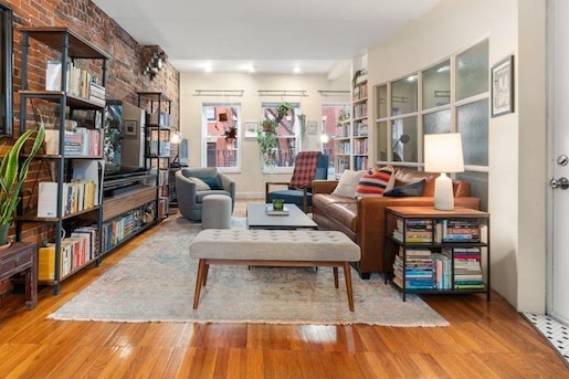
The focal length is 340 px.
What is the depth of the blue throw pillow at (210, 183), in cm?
543.4
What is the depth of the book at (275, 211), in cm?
354.1
